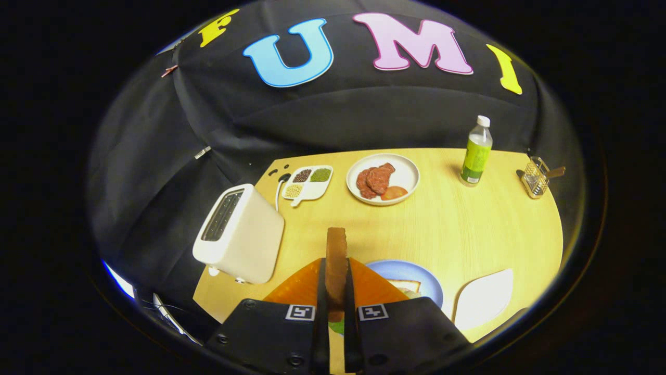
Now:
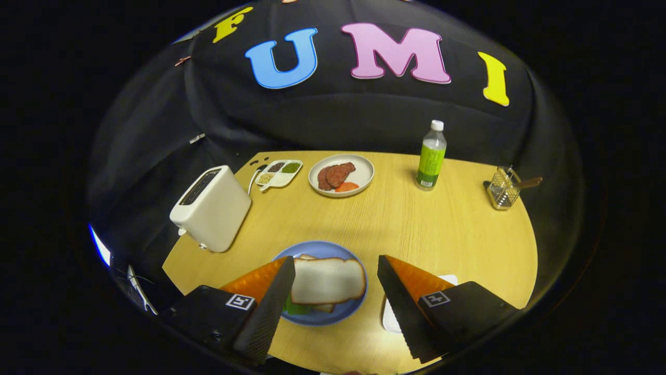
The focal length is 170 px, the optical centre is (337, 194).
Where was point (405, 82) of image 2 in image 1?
[430, 73]
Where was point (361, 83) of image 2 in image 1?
[385, 75]
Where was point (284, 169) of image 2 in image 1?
[313, 177]
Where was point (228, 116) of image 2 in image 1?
[234, 124]
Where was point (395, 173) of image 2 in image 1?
[436, 170]
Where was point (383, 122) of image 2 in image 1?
[412, 116]
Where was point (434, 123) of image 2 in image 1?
[480, 118]
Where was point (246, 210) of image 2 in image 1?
[281, 231]
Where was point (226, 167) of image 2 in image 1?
[249, 187]
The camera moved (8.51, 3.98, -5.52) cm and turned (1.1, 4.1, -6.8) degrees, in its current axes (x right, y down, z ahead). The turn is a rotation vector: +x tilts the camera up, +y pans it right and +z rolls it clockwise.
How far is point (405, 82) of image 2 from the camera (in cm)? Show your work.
Match in image 1: (430, 73)
Lens distortion: too large to triangulate
Depth by eye ≈ 42.1 cm
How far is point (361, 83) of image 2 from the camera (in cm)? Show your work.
Match in image 1: (385, 75)
Lens distortion: too large to triangulate
Depth by eye ≈ 46.5 cm
